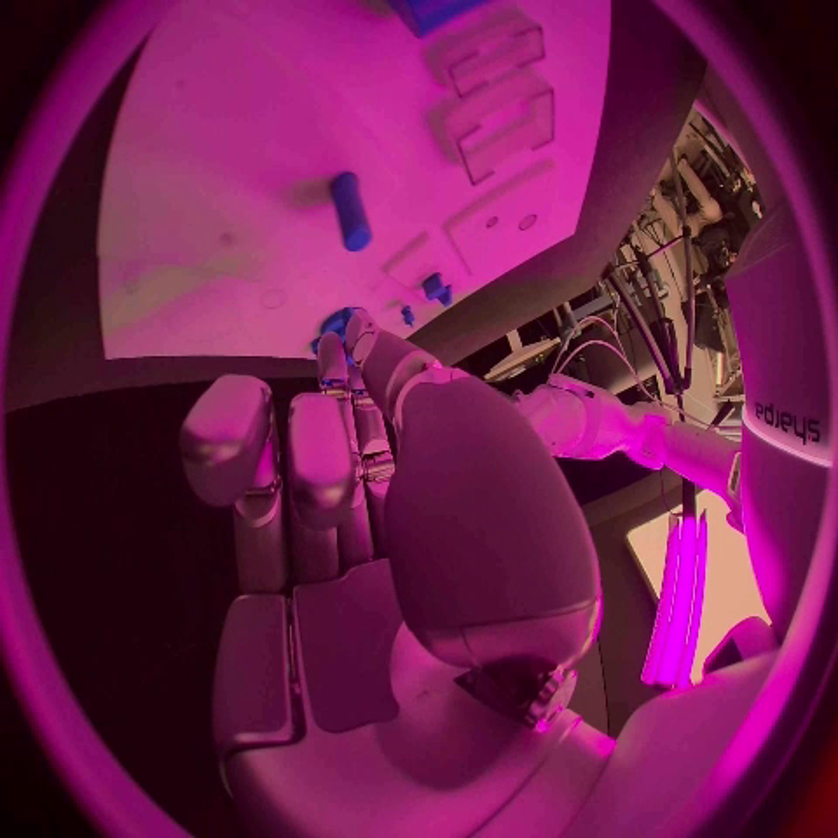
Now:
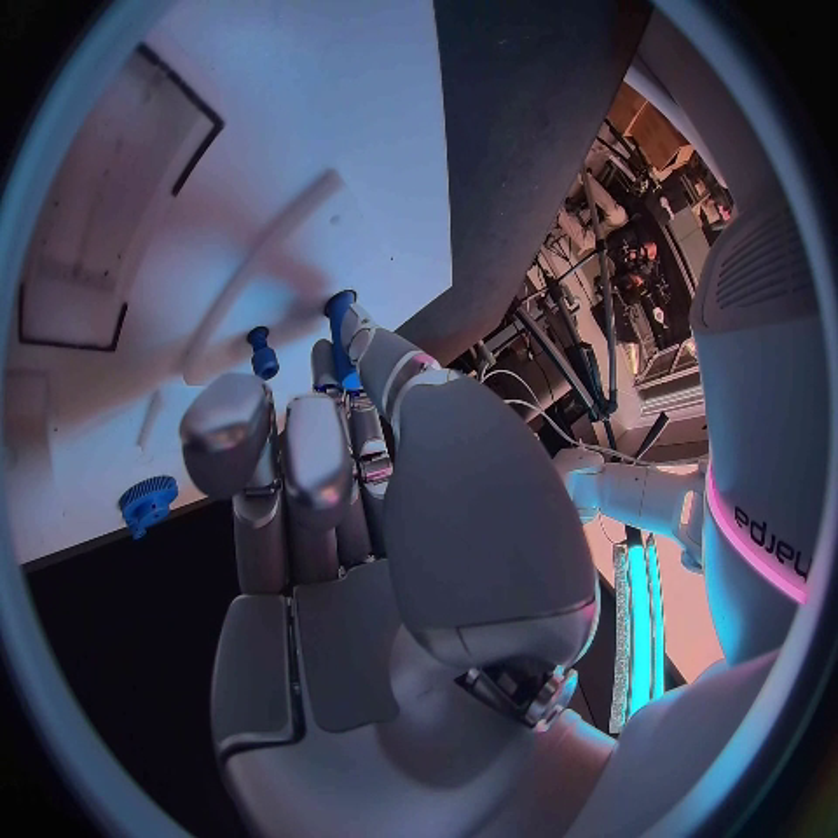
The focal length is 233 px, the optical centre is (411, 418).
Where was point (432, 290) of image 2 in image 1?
[562, 233]
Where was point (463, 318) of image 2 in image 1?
[571, 266]
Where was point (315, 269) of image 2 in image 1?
[527, 198]
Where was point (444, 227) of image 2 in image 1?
[580, 194]
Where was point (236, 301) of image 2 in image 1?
[496, 198]
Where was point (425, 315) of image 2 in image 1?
[551, 252]
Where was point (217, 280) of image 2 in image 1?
[494, 184]
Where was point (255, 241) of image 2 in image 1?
[516, 175]
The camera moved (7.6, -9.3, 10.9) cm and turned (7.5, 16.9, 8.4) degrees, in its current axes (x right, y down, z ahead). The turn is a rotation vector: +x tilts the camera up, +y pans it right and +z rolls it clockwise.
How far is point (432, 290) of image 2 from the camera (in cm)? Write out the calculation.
Same point in image 1: (562, 233)
Lens distortion: too large to triangulate
Depth ≈ 20.6 cm
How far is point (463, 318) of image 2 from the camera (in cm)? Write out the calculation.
Same point in image 1: (571, 266)
Lens distortion: too large to triangulate
Depth ≈ 35.2 cm
